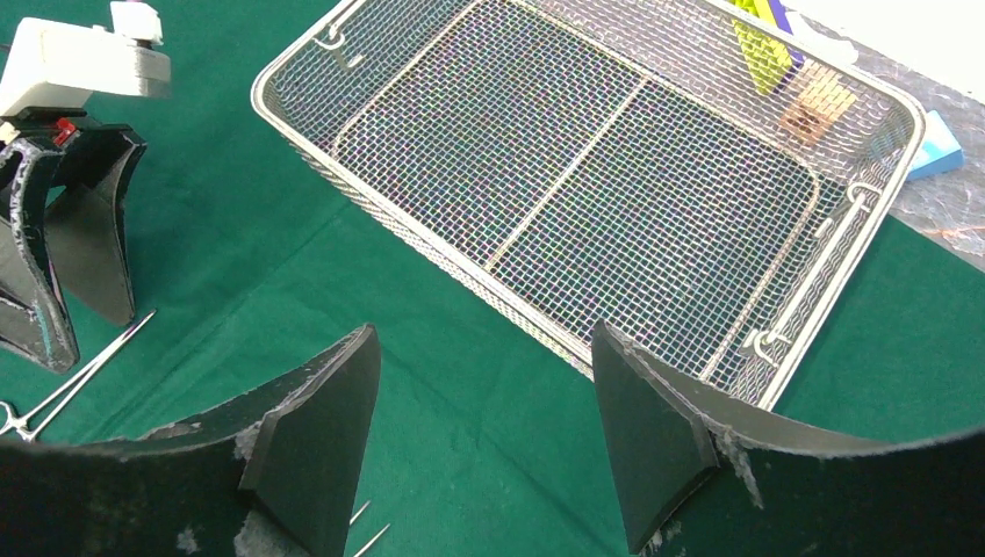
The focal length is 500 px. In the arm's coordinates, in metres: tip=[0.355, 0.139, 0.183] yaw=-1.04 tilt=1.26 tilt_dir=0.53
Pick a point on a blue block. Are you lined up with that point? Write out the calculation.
Blue block: pixel (939, 157)
Spot straight below the gripper: (488, 409)
Error right in the image ≈ 0.297 m
Error up in the image ≈ 0.158 m
Image right, in the arm's axes = (cos(yaw), sin(yaw)) = (cos(-1.04), sin(-1.04)) = (0.506, -0.862)
Image up, in the arm's axes = (-sin(yaw), cos(yaw)) = (0.862, 0.506)
Move = error right × image right + error up × image up = 0.297 × (0.506, -0.862) + 0.158 × (0.862, 0.506) = (0.286, -0.176) m
Target = tip + move = (0.355, 0.139) + (0.286, -0.176) = (0.641, -0.037) m
Distance to move = √(0.286² + (-0.176)²) = 0.336 m
Lined up (within 0.02 m)? 0.336 ≥ 0.02, so no
